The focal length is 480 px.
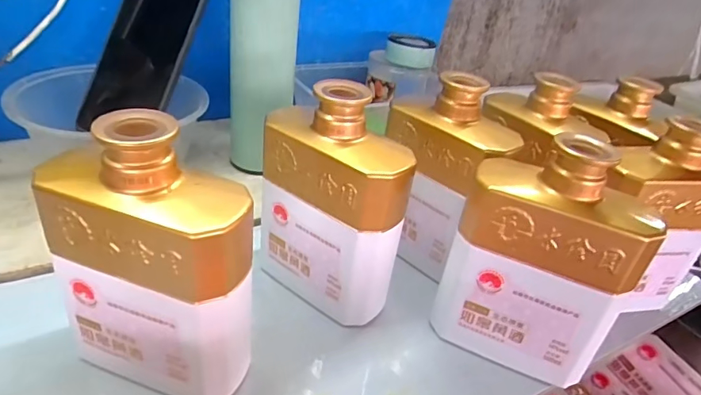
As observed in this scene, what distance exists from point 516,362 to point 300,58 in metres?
0.451

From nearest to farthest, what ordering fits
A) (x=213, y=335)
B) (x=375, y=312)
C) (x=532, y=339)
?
1. (x=213, y=335)
2. (x=532, y=339)
3. (x=375, y=312)

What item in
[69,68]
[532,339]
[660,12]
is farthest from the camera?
[660,12]

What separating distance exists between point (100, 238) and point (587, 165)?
0.869ft

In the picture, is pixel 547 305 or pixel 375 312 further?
pixel 375 312

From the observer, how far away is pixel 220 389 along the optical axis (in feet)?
0.944

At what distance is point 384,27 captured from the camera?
67.0 centimetres

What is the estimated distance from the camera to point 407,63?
59.6 centimetres

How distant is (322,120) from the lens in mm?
311

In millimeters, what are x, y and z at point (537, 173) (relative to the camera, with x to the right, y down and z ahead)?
(118, -15, 301)

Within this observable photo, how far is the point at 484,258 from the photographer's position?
31.2 cm

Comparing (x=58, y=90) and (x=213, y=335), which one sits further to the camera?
(x=58, y=90)

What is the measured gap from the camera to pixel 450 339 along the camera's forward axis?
35.4cm

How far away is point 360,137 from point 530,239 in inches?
4.92

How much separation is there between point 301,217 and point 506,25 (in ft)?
2.077

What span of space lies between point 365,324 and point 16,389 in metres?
0.224

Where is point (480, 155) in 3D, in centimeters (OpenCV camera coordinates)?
(9.4, -3.0, 34.4)

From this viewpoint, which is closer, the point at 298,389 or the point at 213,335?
the point at 213,335

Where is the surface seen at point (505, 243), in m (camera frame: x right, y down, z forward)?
(0.098, 0.029, 0.301)

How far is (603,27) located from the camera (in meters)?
0.969

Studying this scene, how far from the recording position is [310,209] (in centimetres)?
32.9

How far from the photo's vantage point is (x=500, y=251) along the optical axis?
0.304 metres

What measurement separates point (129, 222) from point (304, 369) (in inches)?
6.49
